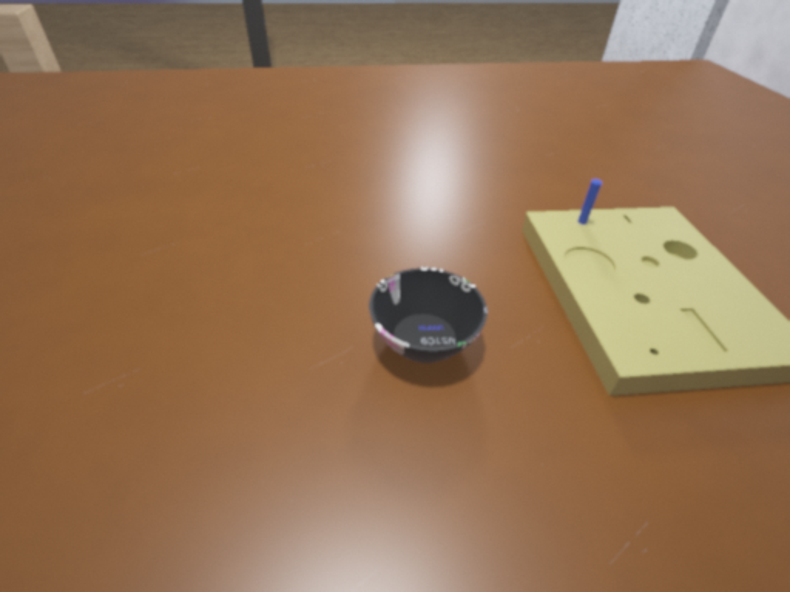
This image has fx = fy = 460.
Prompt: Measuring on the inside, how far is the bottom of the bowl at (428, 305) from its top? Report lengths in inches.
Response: 1.4 inches

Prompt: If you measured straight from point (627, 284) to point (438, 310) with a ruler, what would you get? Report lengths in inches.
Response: 6.5 inches

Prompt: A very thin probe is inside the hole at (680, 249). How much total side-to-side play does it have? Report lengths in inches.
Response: 1.2 inches

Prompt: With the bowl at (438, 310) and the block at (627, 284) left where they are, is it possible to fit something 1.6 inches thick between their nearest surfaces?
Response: yes

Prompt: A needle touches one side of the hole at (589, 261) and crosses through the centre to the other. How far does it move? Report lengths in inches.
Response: 1.8 inches

